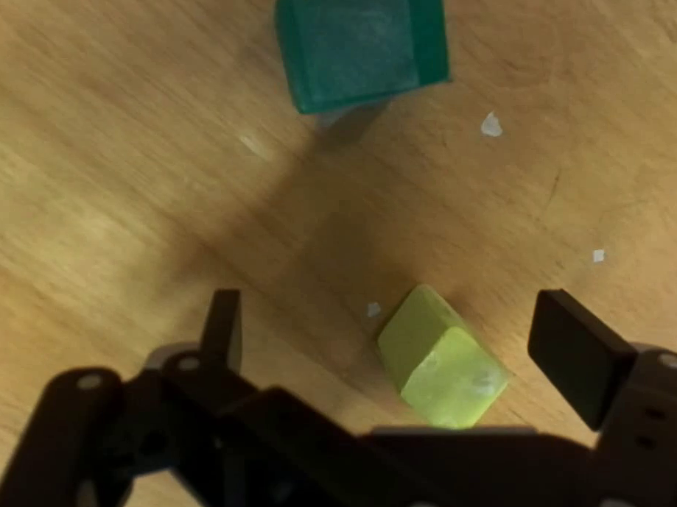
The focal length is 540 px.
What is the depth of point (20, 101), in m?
0.156
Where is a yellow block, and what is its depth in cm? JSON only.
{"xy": [443, 360], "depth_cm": 15.7}
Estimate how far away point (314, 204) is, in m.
0.174
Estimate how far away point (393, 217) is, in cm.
17.8
